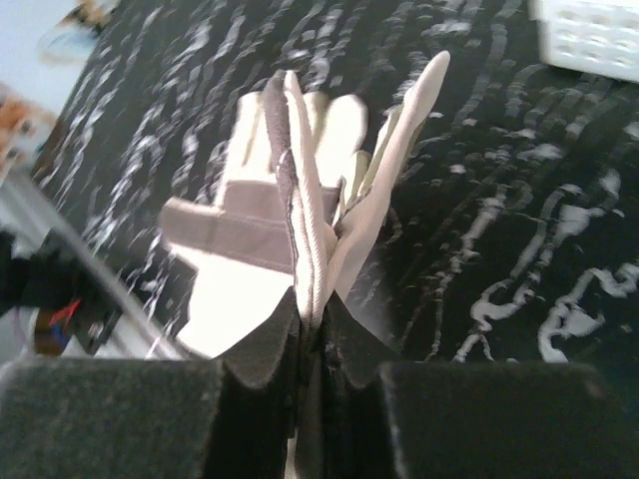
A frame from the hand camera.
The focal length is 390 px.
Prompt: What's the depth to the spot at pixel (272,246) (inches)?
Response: 12.9 inches

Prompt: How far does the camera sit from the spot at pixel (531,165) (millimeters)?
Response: 256 millimeters

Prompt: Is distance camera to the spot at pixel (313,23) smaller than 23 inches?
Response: yes

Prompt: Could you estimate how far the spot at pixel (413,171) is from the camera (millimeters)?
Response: 296 millimeters

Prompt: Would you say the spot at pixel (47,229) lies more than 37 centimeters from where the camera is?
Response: yes

